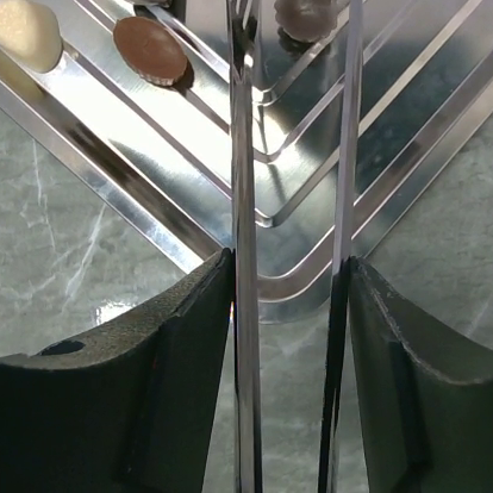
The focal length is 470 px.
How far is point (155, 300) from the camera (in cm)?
10.3
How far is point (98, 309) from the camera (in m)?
0.236
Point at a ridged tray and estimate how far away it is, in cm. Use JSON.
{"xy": [454, 100], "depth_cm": 23.7}
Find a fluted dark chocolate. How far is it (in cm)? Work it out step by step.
Pixel: (305, 8)
Edge pixels: (276, 13), (337, 8)
Size in pixels = √((337 - 276)² + (13 - 8)²) = 61 px
Real size ≈ 3.0 cm
Depth = focal length × real size / size in pixels = 470 × 3.0 / 61 = 23.1 cm
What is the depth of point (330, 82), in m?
0.238
